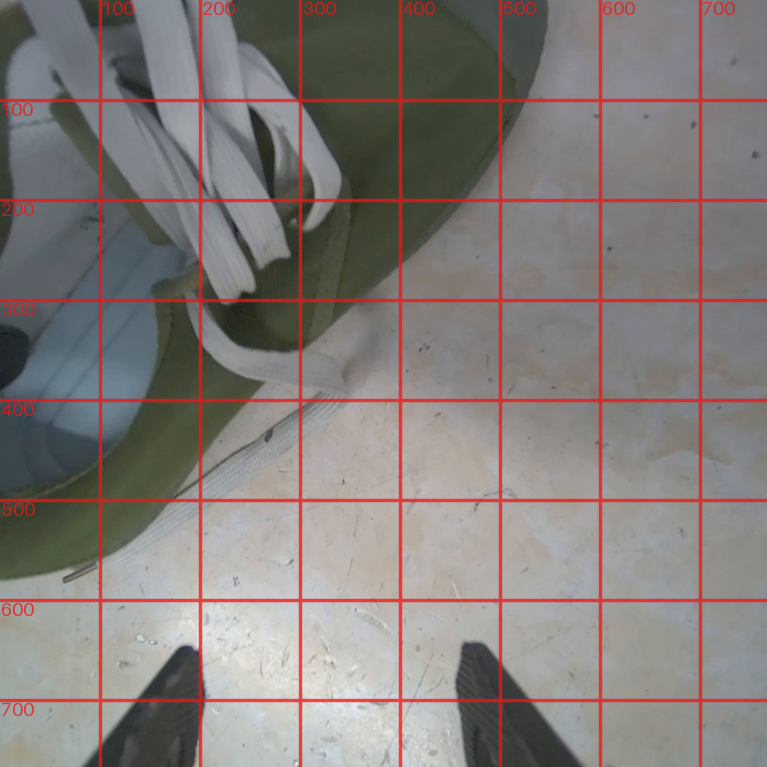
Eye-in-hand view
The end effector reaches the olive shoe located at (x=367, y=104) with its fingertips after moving 1 centimetre right, 10 centimetres up and 9 centimetres forward.
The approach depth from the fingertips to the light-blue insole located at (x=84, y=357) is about 8 centimetres.
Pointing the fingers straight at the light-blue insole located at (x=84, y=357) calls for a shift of 9 centimetres left and 3 centimetres up.
